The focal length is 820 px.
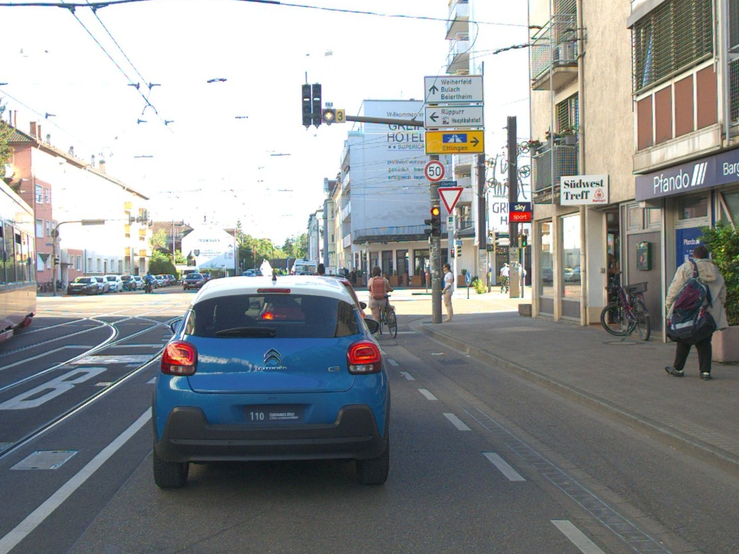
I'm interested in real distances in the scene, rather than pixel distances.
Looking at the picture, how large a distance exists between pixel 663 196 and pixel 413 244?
55915mm

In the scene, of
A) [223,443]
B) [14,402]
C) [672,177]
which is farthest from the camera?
[672,177]

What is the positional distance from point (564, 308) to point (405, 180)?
54.0m

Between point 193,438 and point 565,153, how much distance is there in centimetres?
1539

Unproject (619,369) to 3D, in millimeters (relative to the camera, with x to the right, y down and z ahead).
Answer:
(3437, 1218, 11353)

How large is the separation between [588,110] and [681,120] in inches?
229

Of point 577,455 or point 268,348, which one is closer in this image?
point 268,348

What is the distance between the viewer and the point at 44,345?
17408mm

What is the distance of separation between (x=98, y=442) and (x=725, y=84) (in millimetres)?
9541

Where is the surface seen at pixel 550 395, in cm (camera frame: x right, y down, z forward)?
(224, 139, 1022)

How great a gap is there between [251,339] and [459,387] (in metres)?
6.17

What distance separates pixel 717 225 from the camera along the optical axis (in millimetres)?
12093

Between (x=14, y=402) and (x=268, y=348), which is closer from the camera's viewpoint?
(x=268, y=348)

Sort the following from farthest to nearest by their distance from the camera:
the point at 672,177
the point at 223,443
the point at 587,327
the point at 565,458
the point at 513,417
the point at 587,327, the point at 672,177, the point at 513,417, the point at 565,458, the point at 223,443

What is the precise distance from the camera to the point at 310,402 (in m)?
5.51

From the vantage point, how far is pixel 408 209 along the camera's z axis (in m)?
74.4

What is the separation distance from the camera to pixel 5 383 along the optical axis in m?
11.7

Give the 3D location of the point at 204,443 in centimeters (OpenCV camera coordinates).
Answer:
(-108, 104, 537)

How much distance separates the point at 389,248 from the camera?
72960mm

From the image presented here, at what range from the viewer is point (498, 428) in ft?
27.5

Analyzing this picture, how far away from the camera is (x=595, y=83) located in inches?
725

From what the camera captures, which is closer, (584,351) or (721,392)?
(721,392)

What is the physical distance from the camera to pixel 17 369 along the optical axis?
13.0 metres
